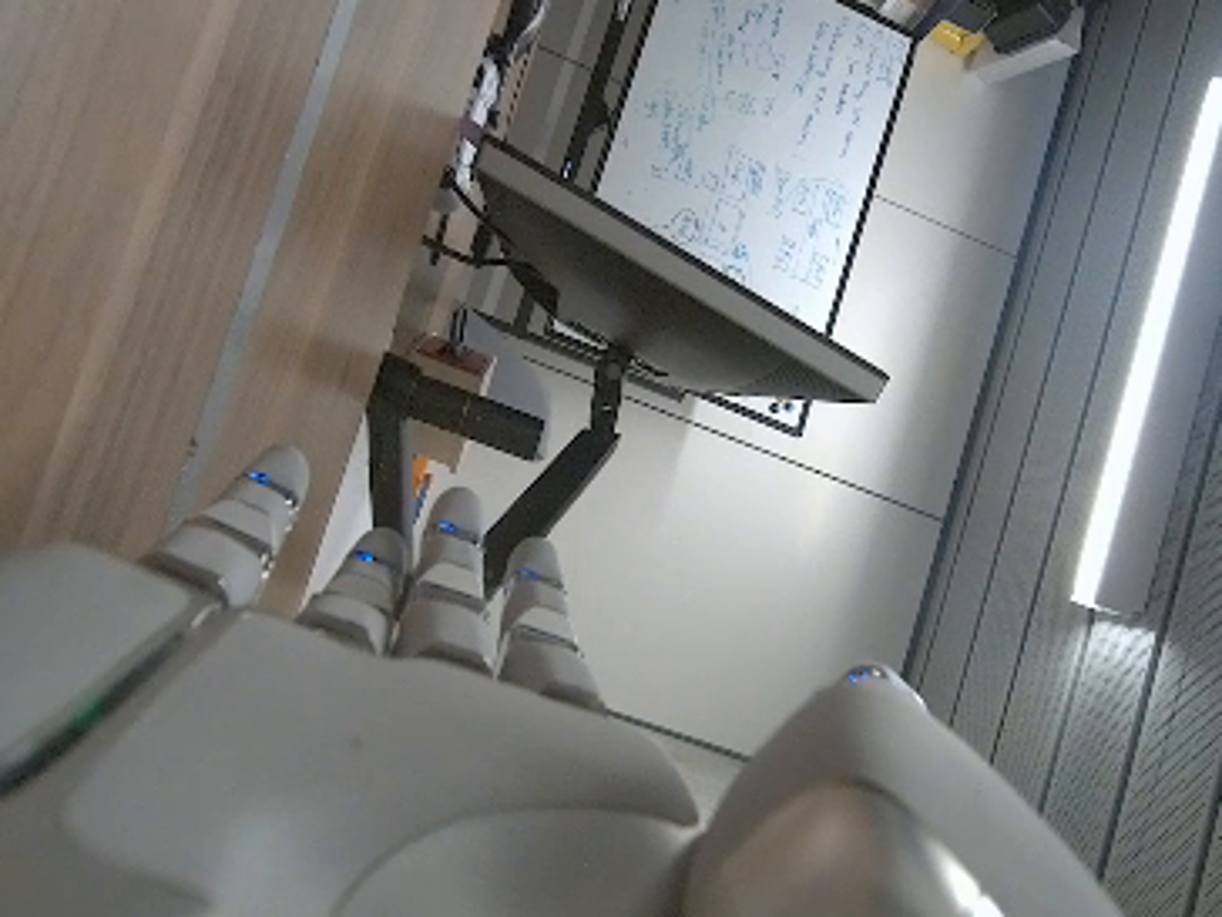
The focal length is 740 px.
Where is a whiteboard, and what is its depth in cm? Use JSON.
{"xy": [767, 75], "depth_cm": 215.3}
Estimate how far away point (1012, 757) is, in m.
1.918
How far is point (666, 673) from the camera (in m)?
2.371
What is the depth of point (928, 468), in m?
2.474
